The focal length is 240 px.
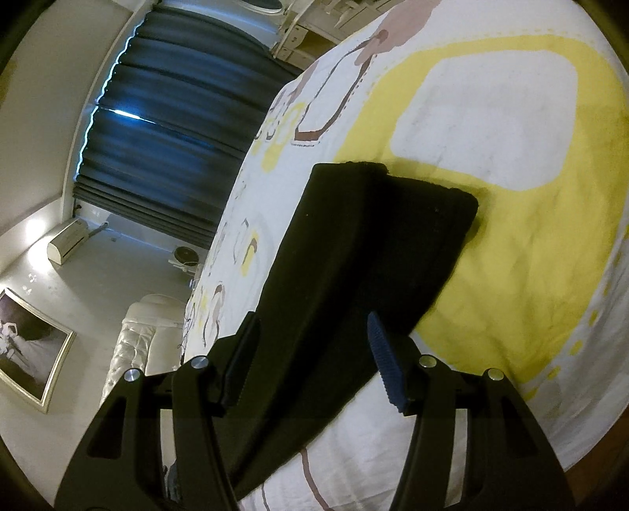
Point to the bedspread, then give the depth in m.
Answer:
(511, 235), 0.078 m

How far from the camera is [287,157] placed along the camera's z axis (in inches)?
16.84

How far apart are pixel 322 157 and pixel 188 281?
2859 millimetres

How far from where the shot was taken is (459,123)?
113 mm

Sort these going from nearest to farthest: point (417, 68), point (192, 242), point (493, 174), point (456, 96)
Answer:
point (493, 174), point (456, 96), point (417, 68), point (192, 242)

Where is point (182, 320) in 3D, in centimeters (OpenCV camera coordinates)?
(-110.8, 55.4, 172.1)

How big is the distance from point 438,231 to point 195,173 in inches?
124.34

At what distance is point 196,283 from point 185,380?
7.332 ft

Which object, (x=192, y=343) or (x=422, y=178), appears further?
(x=192, y=343)

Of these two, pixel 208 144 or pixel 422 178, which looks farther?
pixel 208 144

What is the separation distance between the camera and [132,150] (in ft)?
7.21

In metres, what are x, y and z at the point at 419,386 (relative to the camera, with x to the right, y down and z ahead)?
(0.033, 0.043, 0.064)

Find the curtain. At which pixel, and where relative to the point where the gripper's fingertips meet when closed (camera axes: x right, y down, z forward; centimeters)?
(165, 117), offset (-185.5, -170.8, 204.6)

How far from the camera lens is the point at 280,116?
29.24 inches

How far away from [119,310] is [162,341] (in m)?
0.81

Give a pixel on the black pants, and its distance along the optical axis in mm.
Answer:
(354, 267), 141 mm

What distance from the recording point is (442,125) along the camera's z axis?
125 millimetres

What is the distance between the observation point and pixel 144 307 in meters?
1.68

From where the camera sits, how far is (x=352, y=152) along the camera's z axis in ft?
0.71

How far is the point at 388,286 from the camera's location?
0.12 metres
